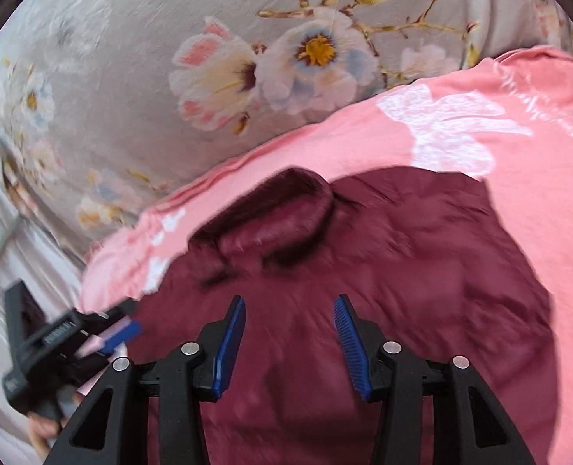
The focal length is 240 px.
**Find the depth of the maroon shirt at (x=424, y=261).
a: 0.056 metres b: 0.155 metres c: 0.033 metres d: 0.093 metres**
b

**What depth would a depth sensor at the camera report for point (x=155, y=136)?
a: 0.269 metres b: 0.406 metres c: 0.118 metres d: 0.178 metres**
b

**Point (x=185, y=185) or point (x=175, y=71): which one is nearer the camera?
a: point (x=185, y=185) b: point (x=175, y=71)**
b

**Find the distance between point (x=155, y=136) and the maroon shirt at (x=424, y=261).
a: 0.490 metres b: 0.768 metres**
a

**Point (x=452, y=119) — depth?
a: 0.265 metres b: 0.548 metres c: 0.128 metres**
a

